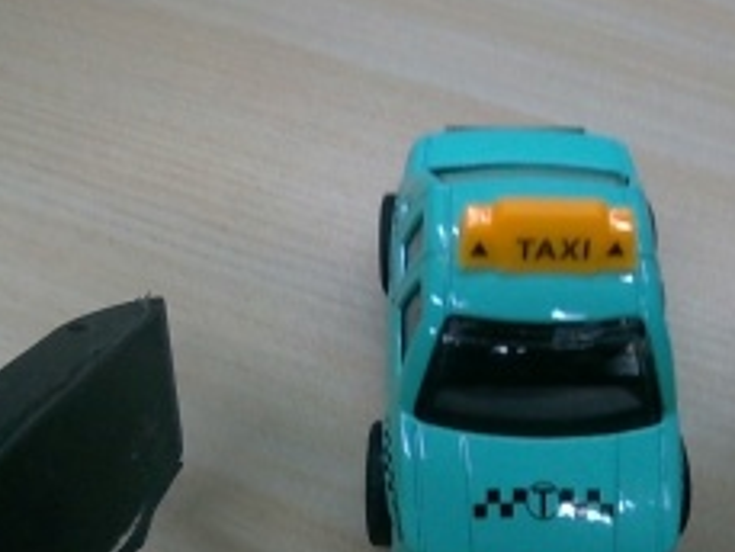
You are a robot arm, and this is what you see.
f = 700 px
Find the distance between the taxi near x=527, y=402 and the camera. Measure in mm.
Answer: Maybe 79 mm.
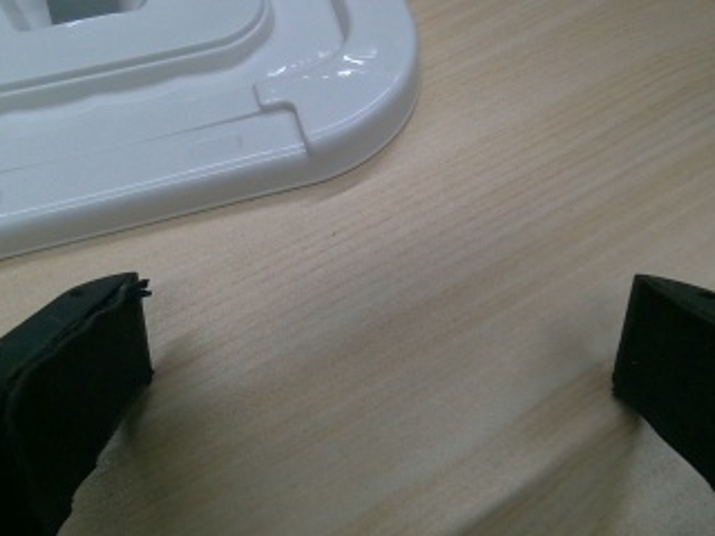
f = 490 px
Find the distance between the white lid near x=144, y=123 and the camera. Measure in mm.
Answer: Maybe 114 mm.
